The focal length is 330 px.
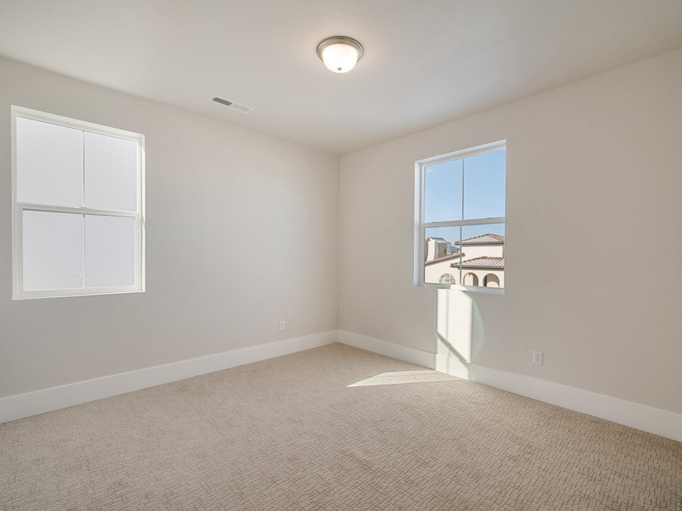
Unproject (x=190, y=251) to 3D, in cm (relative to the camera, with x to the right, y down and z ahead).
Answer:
(-165, -5, 367)

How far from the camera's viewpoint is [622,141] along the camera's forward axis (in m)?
2.62

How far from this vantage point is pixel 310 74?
9.22 feet

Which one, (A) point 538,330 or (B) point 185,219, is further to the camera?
(B) point 185,219

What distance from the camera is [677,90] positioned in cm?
238

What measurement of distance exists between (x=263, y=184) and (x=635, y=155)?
3.72 metres

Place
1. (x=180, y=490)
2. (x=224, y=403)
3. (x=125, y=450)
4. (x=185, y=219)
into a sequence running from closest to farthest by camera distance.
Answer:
(x=180, y=490)
(x=125, y=450)
(x=224, y=403)
(x=185, y=219)

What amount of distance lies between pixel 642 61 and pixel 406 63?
1.81 meters

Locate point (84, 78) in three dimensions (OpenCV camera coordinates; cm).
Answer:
(-224, -156, 295)

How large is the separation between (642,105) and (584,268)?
1322 millimetres

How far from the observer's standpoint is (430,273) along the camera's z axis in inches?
161

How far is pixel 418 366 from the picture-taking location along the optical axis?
3990 mm

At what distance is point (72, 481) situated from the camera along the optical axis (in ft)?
6.44

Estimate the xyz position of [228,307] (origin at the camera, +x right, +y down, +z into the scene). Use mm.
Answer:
(-1326, 611, 3962)

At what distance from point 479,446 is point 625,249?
191 centimetres

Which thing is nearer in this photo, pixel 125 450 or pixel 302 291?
pixel 125 450

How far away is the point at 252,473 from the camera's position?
2036 millimetres

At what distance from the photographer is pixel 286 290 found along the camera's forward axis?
14.9 ft

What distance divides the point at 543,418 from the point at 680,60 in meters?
2.87

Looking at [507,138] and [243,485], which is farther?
[507,138]

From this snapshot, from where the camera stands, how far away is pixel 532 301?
10.2 ft

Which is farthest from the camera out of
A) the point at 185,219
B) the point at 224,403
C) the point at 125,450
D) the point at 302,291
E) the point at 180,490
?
the point at 302,291

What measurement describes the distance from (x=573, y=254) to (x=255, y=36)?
308 cm
